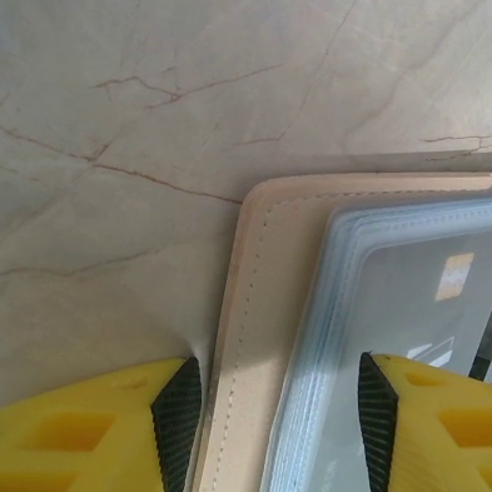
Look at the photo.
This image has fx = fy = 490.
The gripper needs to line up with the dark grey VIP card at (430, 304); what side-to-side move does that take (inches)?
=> 1.3 in right
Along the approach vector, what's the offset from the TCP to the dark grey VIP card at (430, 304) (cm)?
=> 1.5 cm
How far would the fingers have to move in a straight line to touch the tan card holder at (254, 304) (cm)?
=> 1.6 cm
